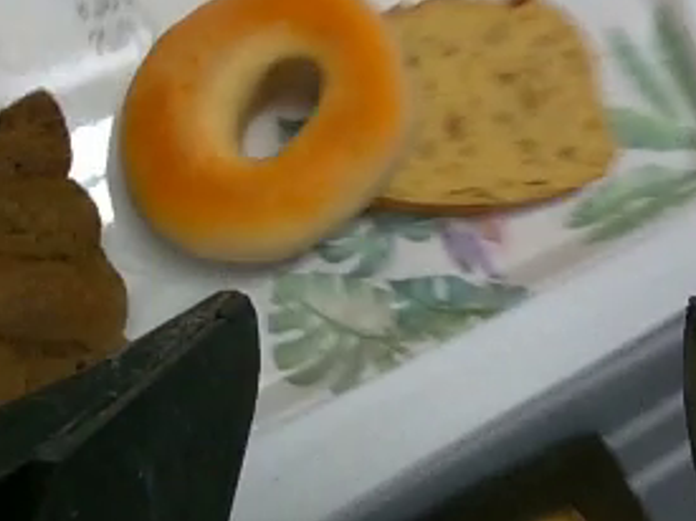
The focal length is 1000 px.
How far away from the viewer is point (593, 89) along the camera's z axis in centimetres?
38.1

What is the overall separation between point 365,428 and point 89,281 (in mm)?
120

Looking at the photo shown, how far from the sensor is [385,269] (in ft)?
1.213

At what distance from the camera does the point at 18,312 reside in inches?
10.94

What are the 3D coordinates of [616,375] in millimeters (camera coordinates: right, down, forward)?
(108, 46, 392)

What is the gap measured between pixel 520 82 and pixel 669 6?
10.6cm

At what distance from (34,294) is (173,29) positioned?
0.315 ft

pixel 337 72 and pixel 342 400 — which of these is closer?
pixel 337 72

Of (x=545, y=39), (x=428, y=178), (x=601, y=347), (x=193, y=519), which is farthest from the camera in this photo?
(x=601, y=347)

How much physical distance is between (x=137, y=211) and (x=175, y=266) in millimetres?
22

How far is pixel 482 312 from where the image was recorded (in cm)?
38.5

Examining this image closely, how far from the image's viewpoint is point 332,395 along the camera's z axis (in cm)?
36.2

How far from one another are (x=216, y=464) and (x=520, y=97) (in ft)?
0.863

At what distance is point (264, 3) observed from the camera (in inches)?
12.29

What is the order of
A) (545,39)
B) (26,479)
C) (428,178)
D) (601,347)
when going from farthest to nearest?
(601,347) → (545,39) → (428,178) → (26,479)

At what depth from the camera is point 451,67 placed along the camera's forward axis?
0.360m

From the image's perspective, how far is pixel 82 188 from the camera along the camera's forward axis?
338 millimetres

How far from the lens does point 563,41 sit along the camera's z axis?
37.8 centimetres

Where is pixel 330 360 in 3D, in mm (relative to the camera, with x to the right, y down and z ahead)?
(-5, 35, 360)

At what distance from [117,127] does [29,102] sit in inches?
1.39

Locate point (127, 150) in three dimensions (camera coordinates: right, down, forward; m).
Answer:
(-0.066, -0.034, 0.317)

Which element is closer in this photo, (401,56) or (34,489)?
(34,489)

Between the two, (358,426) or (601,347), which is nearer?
(358,426)
